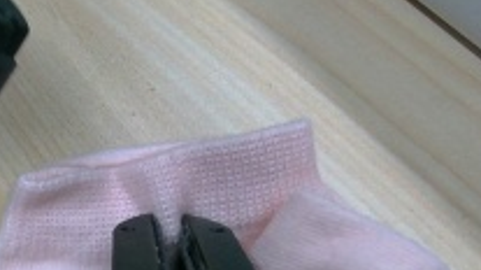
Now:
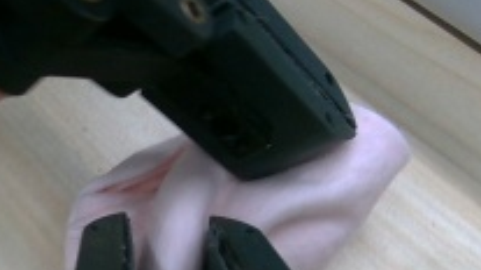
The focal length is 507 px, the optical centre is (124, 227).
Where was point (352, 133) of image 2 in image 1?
moved
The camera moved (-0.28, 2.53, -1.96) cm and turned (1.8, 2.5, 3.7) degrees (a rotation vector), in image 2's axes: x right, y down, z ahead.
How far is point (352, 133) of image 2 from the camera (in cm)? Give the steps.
In image 1: it moved, so can't triangulate
Estimated depth ≈ 8.8 cm
